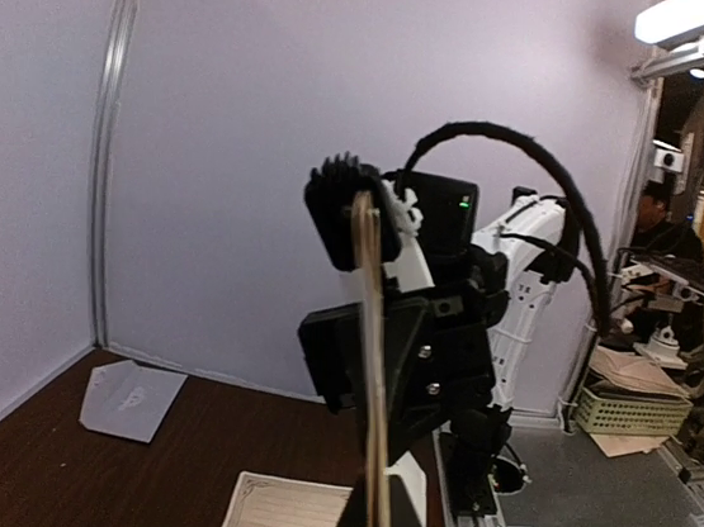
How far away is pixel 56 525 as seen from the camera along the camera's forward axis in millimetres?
368

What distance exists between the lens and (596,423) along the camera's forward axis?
718 millimetres

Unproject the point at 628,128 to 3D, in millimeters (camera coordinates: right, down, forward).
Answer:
(510, -256, 653)

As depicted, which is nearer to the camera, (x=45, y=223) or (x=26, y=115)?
(x=26, y=115)

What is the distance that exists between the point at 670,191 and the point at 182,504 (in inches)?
39.05

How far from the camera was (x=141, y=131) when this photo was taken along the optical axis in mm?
746

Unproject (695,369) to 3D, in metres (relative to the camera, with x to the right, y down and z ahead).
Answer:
(1.602, 0.493, 1.506)

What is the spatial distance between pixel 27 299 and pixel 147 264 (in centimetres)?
26.0

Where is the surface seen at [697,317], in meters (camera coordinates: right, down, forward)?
(1.648, 0.253, 1.573)

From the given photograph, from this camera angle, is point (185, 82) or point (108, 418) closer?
point (108, 418)

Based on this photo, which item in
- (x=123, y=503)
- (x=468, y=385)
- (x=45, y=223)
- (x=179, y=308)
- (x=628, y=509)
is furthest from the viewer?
(x=179, y=308)

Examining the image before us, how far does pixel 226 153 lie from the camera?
740 millimetres

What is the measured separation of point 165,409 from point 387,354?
0.61 metres

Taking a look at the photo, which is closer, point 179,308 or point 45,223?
point 45,223

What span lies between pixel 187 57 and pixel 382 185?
0.71 meters

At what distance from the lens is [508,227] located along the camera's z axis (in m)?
0.42

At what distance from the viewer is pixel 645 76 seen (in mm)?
597

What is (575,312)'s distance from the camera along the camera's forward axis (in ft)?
2.47

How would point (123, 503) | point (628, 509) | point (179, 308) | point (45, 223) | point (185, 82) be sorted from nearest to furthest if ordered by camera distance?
point (123, 503), point (628, 509), point (45, 223), point (185, 82), point (179, 308)

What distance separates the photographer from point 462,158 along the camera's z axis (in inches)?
27.68

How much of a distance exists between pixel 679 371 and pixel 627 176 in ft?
2.75

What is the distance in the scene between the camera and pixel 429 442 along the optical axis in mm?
691

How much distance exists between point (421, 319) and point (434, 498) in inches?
19.07
